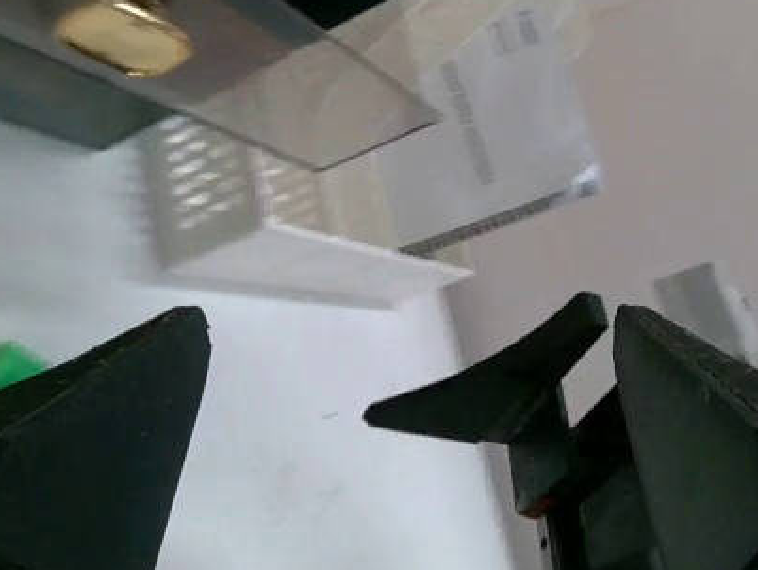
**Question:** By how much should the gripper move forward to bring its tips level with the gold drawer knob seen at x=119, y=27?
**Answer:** about 10.8 cm

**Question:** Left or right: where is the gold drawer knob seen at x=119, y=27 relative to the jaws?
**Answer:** left

